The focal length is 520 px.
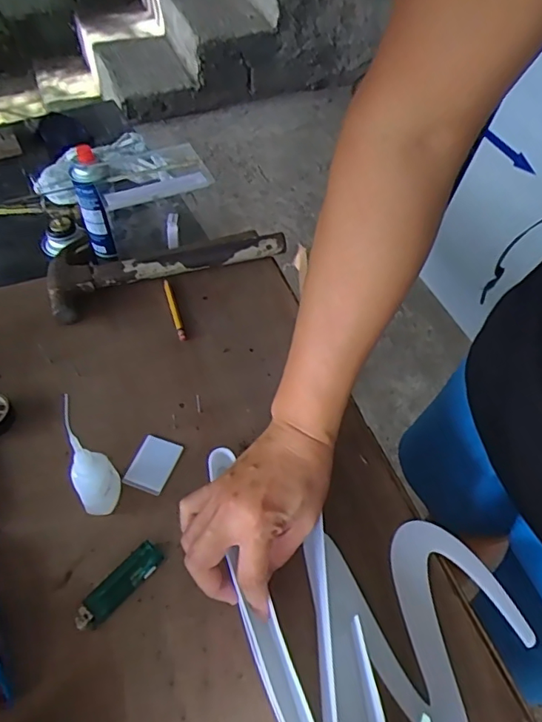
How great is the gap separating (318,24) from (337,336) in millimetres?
2496

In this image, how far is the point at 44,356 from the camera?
575 millimetres

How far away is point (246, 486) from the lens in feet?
1.301

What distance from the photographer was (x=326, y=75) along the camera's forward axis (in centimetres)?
249.5

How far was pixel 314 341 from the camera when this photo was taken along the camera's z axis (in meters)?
0.403

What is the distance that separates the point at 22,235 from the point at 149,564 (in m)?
0.712

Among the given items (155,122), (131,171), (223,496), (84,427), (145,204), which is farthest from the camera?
(155,122)

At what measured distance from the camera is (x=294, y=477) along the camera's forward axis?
0.399 m

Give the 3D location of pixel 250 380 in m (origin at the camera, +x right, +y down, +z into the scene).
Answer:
(-0.022, 0.021, 0.572)

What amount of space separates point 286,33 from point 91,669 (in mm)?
2620

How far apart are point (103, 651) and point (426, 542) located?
0.281 m

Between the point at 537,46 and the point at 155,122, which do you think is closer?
the point at 537,46

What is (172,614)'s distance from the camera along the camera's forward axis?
0.428m

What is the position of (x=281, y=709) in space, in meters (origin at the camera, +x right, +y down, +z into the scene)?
(0.008, 0.244, 0.367)

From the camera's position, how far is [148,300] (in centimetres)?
63.9

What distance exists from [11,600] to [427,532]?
0.356 meters

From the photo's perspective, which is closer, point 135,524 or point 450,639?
point 450,639

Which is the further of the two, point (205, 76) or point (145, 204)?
point (205, 76)

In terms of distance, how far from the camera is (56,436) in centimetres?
52.5

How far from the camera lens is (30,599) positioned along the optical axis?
0.432m

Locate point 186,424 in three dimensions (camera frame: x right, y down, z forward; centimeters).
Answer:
(-8.6, 6.5, 53.5)

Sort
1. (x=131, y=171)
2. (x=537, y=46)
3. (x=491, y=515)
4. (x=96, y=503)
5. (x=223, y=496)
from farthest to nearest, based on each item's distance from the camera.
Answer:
(x=131, y=171) → (x=491, y=515) → (x=96, y=503) → (x=223, y=496) → (x=537, y=46)

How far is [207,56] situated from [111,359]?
213.9 centimetres
